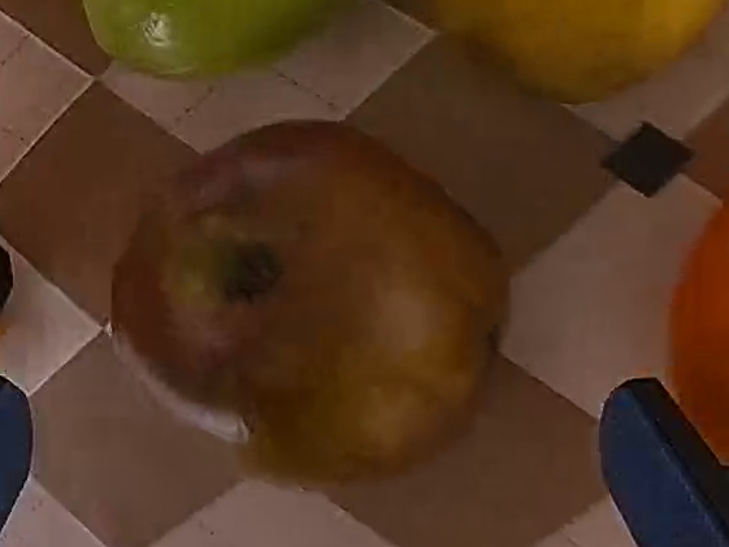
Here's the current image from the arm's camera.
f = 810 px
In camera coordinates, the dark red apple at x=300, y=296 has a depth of 11.5 centimetres.
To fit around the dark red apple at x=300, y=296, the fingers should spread 6.2 centimetres.
